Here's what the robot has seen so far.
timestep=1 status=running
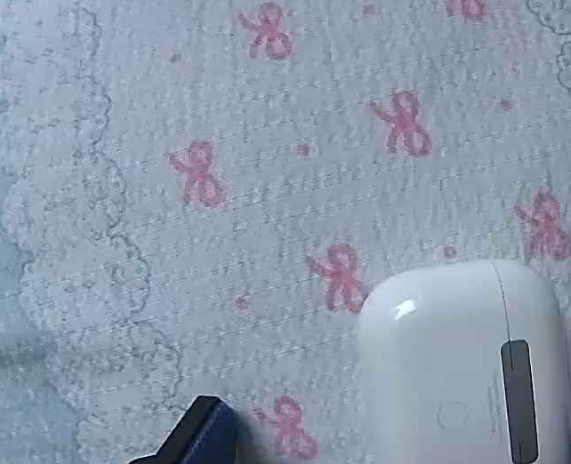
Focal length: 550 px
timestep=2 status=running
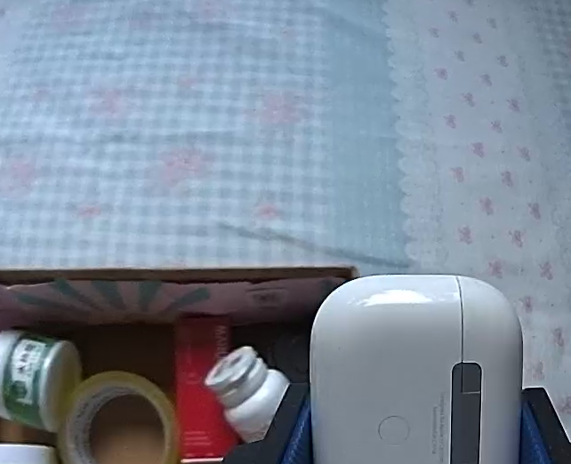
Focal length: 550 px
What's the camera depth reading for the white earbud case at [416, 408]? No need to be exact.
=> about 10 cm
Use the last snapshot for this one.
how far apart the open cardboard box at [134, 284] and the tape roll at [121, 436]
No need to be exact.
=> about 13 cm
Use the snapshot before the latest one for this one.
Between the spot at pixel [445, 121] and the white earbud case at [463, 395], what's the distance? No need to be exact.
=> about 6 cm
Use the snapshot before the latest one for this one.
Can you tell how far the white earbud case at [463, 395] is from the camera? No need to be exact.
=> about 10 cm
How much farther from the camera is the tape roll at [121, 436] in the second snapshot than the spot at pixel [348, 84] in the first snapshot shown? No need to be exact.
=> 28 cm
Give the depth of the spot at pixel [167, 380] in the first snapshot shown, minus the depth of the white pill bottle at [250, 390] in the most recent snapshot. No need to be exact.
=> -22 cm
